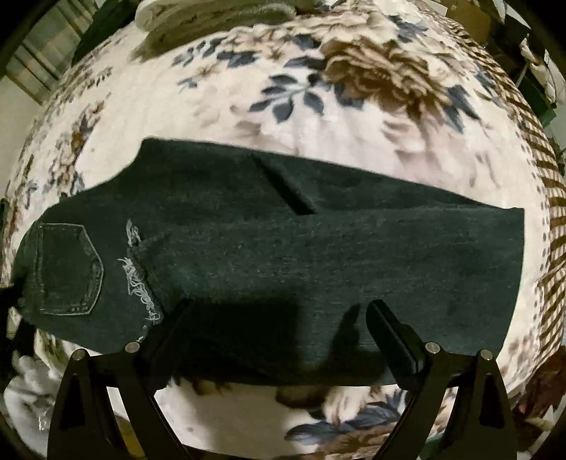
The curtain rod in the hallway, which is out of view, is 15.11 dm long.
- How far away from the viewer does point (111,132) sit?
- It's 7.5 inches away.
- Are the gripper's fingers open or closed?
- Open
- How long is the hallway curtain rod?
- The hallway curtain rod is 15.11 dm long.
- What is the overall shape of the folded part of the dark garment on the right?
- Roughly rectangular
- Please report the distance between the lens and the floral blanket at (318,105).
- Approximately 6.2 inches.
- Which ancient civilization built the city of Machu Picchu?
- The Inca
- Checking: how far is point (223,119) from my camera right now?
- Around 6.6 inches.
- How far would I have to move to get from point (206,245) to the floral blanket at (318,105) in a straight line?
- I'd say 5.6 inches.
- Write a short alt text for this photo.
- A pair of dark pants lies partly folded on a floral fabric, with black gripper fingers in the foreground.
